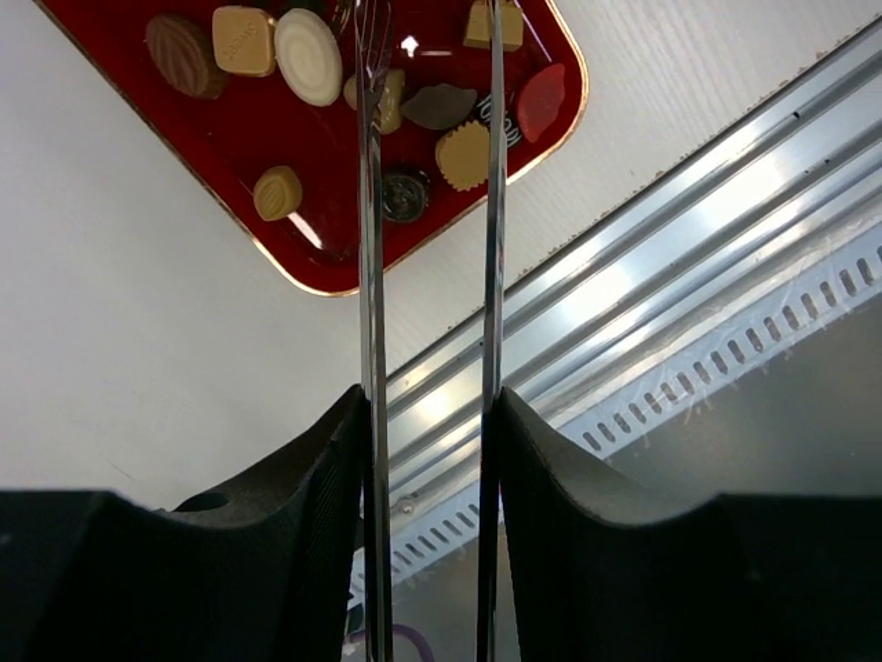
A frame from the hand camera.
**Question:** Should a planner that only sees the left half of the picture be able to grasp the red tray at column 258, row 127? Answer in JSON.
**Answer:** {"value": "yes"}

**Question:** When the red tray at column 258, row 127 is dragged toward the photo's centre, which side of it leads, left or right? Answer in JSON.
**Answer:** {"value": "right"}

